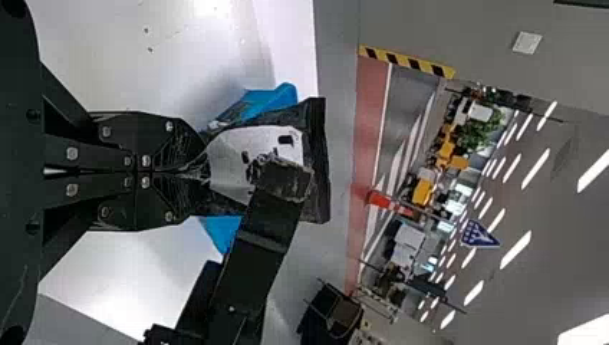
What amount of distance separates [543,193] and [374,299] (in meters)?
4.097

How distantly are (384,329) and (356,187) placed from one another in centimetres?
419.0

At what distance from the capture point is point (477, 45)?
2108 mm

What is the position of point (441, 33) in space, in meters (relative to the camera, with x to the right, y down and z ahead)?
(0.973, -0.980, 2.195)

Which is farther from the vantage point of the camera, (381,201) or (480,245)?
(381,201)

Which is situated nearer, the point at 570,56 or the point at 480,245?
the point at 570,56

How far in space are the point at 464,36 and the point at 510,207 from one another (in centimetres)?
534.5

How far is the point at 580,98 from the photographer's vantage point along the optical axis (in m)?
1.972

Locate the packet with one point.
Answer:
(237, 163)

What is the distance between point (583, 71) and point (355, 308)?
3.683 metres

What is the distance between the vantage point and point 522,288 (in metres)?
4.580

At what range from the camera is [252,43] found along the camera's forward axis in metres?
0.487

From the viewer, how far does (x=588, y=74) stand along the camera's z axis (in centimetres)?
187.9

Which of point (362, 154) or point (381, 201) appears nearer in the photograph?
point (362, 154)

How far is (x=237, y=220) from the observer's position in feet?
1.788

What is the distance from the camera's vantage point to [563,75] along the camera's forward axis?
1949 mm

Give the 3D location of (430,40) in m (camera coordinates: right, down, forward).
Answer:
(0.920, -0.958, 2.268)

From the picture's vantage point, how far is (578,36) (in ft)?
5.890
